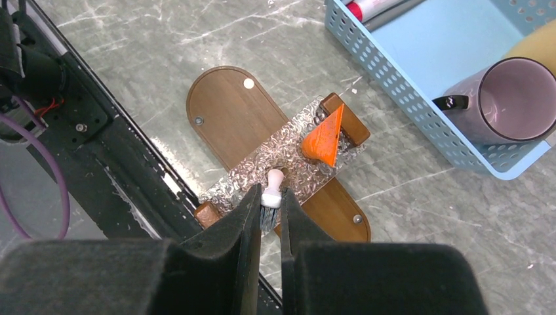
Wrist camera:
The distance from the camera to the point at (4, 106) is 35.9 cm.
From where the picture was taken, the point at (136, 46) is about 39.2 cm away.
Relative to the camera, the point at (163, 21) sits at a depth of 39.2 cm.
